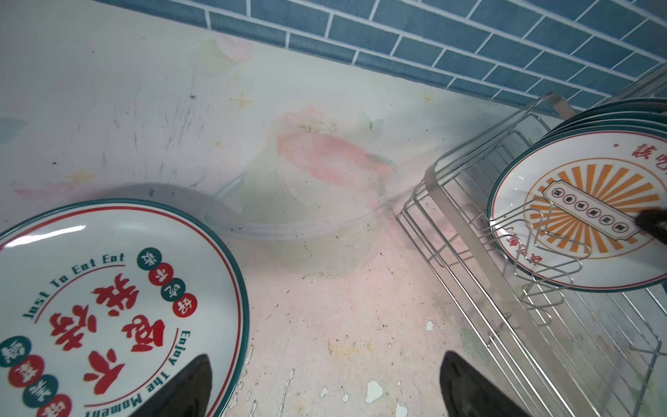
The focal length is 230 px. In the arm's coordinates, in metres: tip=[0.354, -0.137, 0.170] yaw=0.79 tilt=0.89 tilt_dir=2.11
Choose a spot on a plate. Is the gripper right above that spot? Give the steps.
Plate: at (598, 168)
Where the gripper would land: (276, 344)
Offset right in the image ≈ 0.308 m
Offset up in the image ≈ 0.156 m
Image right, in the arm's axes = (cos(yaw), sin(yaw)) = (cos(0.79), sin(0.79)) = (0.704, 0.710)
Image up, in the arm's axes = (-sin(yaw), cos(yaw)) = (-0.710, 0.704)
Move = offset right × image right + offset up × image up = 0.308 × (0.704, 0.710) + 0.156 × (-0.710, 0.704) = (0.106, 0.329) m
New position = tip + move = (0.354, -0.137) + (0.106, 0.329) = (0.460, 0.192) m
Distance to move = √(0.106² + 0.329²) = 0.346 m
Lined up (within 0.02 m)? 0.346 ≥ 0.02, so no
